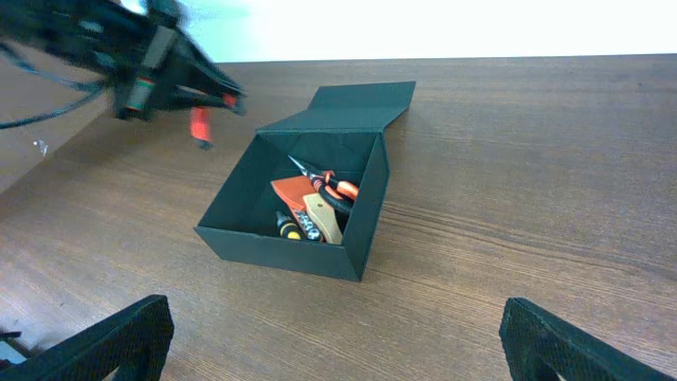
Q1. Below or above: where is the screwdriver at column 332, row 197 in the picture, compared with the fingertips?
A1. above

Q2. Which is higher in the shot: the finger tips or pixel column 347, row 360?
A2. the finger tips

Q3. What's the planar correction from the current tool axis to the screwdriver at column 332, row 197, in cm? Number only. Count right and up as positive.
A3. -0.6, -13.4

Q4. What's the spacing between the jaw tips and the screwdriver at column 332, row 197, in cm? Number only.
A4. 37.6

